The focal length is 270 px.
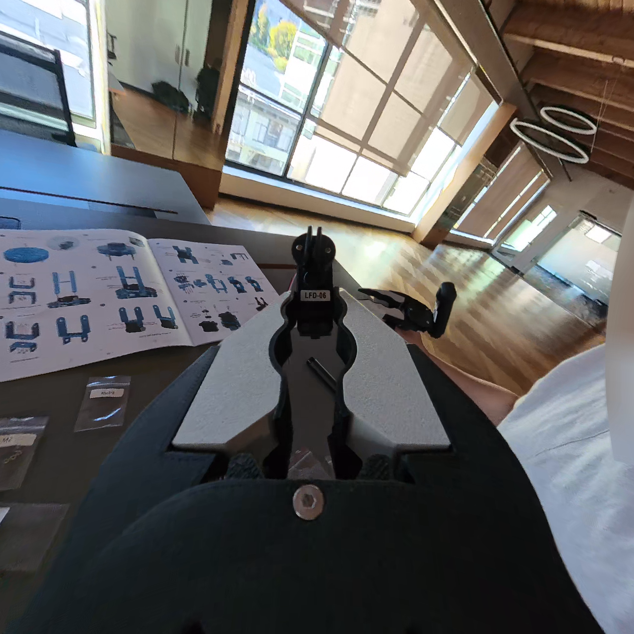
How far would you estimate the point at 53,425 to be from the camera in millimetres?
265

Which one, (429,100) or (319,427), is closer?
(319,427)

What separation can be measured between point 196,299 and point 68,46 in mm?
3311

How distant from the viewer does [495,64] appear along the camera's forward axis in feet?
12.830

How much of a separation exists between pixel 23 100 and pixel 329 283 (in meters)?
2.460

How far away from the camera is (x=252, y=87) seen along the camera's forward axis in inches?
117.77

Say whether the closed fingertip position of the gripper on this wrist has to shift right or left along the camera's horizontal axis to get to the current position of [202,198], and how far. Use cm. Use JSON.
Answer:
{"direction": "left", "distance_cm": 125.2}

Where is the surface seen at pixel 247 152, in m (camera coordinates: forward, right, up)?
(3.475, -0.908, 2.146)

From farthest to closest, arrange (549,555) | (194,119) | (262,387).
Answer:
1. (194,119)
2. (262,387)
3. (549,555)

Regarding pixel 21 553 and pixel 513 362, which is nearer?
pixel 21 553

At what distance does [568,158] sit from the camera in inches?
112.05

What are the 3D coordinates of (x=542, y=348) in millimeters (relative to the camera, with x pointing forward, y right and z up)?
(4402, 3735, -516)

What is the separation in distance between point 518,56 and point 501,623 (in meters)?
6.703

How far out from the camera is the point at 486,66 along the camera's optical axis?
3973 mm

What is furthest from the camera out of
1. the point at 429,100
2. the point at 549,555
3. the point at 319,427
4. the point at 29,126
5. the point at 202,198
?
the point at 429,100

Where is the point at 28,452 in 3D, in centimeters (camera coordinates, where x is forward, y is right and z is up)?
(24.4, -26.4, -12.4)

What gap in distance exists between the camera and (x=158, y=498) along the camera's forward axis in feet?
0.179

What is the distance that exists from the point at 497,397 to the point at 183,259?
0.678 meters

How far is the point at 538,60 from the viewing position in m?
4.265

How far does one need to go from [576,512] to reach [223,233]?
0.767m

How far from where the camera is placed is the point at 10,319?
12.54 inches

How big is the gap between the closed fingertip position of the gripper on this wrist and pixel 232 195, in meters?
3.972

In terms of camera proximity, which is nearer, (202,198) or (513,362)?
(202,198)

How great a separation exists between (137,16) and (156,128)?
2.161 ft

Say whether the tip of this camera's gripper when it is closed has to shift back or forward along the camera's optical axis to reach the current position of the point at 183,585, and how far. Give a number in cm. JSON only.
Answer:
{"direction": "back", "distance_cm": 11.2}

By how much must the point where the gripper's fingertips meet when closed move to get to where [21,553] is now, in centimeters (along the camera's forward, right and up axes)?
(5.0, -22.5, -19.5)

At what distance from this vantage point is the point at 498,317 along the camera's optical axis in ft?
15.018
